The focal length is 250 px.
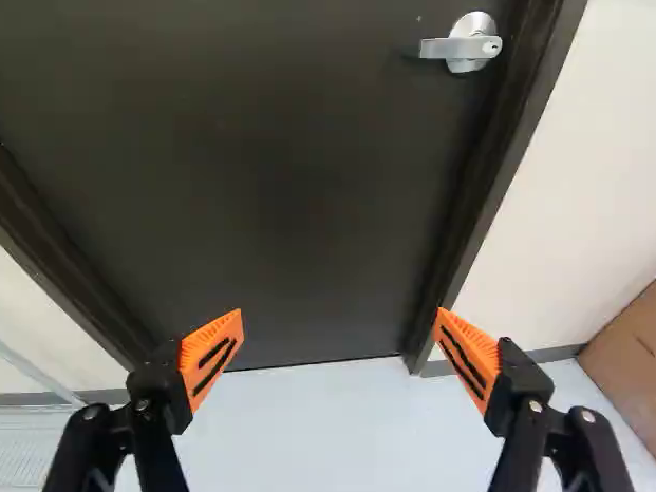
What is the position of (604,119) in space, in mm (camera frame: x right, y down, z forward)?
(558, -255, 488)

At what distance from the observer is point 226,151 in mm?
508

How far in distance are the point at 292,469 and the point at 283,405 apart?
0.19m

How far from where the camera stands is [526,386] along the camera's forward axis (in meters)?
0.10

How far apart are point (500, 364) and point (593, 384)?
139.4 cm

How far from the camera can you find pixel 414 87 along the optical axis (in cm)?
46.0

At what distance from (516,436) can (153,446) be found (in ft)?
0.44

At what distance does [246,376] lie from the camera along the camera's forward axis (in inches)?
39.22

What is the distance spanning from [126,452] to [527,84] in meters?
0.61

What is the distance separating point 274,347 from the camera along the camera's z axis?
957 millimetres

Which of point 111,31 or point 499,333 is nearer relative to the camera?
point 111,31

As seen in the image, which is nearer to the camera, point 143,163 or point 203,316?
point 143,163

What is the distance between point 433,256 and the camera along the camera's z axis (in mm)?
719

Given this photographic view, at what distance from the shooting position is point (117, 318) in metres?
0.72

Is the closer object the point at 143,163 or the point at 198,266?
the point at 143,163

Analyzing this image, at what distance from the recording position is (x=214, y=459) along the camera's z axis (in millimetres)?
773

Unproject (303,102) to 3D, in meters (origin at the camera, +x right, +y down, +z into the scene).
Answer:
(-0.043, -0.255, 0.465)
